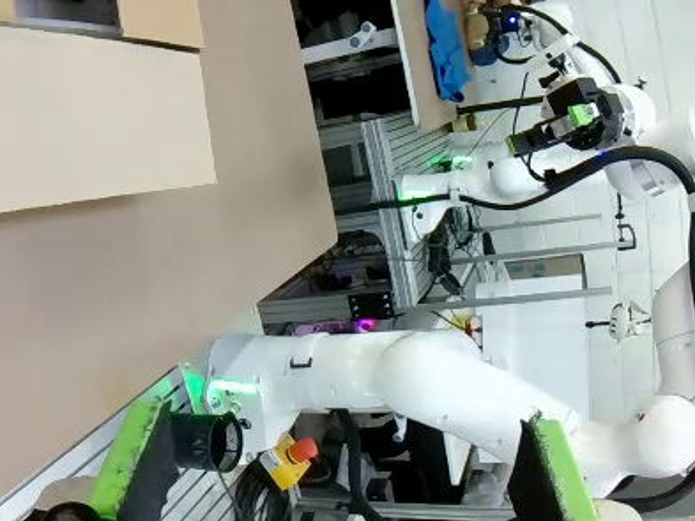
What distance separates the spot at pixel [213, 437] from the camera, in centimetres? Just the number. 82.6
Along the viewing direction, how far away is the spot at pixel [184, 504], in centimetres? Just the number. 86.3
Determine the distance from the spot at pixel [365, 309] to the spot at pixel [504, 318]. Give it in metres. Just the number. 0.450
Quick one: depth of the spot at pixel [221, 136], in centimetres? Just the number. 80.8
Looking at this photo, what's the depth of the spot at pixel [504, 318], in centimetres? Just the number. 196.1
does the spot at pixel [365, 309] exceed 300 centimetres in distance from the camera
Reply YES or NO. NO
